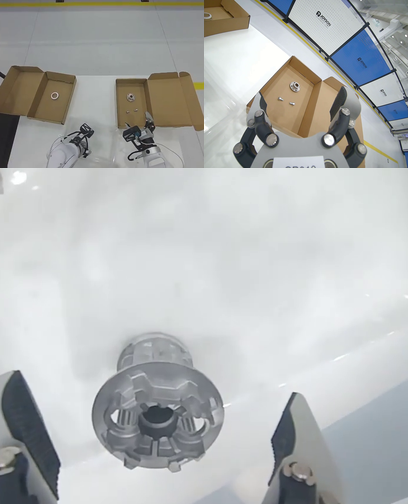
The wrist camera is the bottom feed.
does the point at [365, 206] sit closer to the lens than the point at [47, 204] does
True or false? false
does the point at [205, 487] sit closer to the lens than the point at [75, 256] does
True or false? false
does the point at [182, 216] sit closer to the lens than the point at [351, 345] does
True or false? true
